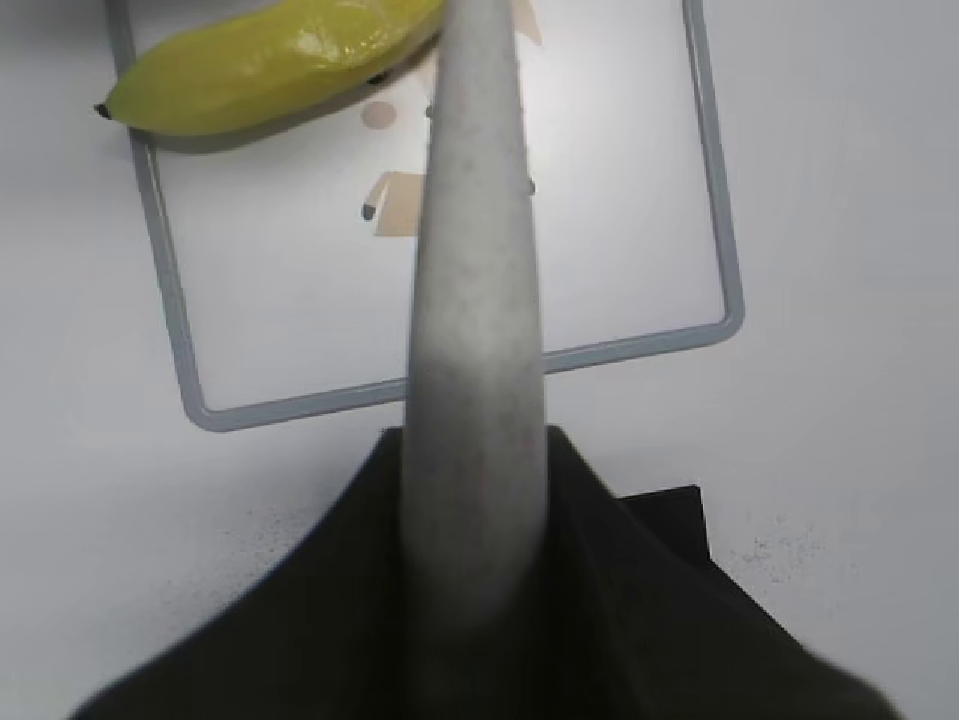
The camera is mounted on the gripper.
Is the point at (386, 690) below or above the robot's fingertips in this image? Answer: below
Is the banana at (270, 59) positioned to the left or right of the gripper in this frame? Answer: left
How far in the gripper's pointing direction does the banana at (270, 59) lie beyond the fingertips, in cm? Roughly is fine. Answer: 17
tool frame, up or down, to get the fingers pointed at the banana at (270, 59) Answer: up
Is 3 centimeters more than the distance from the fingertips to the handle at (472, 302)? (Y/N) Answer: N
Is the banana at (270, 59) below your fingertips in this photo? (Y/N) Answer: N
